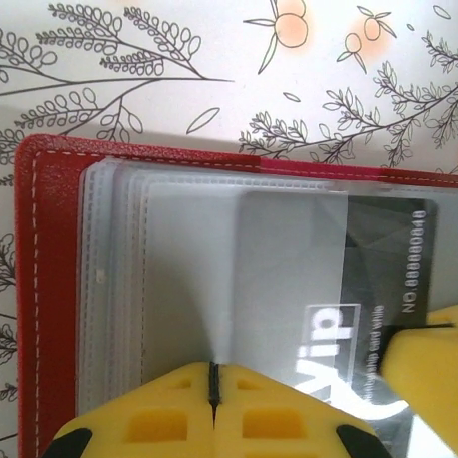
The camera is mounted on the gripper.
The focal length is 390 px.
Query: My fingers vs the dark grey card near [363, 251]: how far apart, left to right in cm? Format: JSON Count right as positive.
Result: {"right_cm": 3.8}
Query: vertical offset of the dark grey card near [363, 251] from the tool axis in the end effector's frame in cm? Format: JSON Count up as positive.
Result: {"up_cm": 2.6}
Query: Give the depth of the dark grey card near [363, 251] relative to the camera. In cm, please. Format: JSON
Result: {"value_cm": 9.9}
